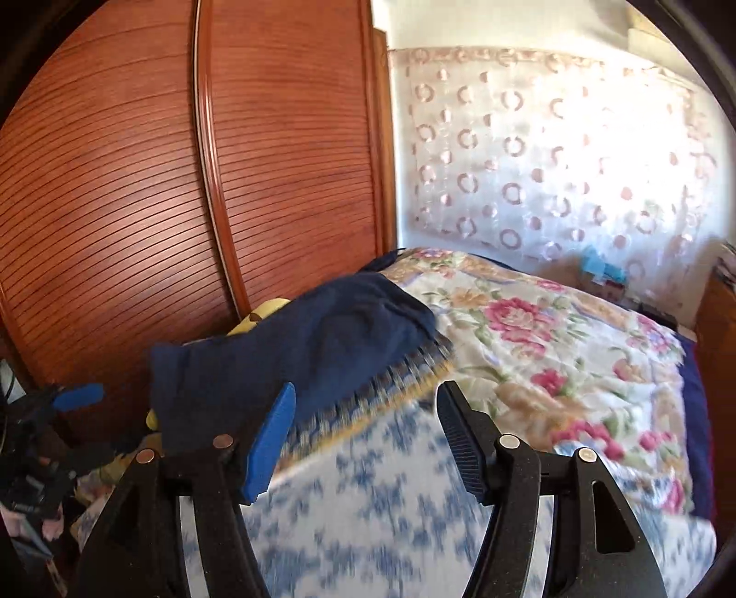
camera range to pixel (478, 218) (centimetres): 164
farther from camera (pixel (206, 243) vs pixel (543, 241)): pixel (543, 241)
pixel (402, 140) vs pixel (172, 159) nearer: pixel (172, 159)
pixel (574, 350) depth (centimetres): 65
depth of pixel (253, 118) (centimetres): 60
